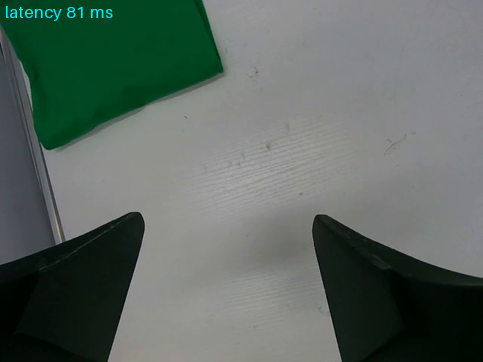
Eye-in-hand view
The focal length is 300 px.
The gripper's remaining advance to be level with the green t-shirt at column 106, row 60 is 9.5 inches.
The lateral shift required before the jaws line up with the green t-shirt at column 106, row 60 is 5.8 inches left.
